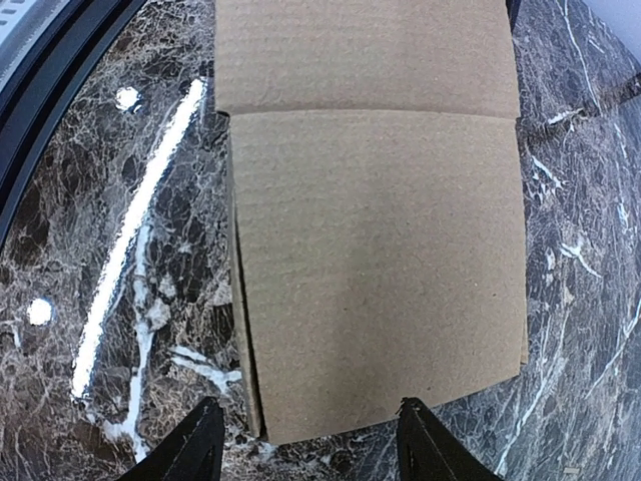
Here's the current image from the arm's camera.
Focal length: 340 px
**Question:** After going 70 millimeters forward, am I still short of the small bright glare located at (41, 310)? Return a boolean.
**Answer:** False

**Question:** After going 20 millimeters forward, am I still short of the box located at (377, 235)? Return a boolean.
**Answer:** True

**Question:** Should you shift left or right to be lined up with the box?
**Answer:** right

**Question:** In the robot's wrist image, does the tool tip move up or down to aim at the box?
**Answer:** up

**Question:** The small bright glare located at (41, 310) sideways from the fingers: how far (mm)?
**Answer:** 135 left

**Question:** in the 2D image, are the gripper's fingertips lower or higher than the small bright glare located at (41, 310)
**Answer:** Lower

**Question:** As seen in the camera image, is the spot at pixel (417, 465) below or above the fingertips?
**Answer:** Below

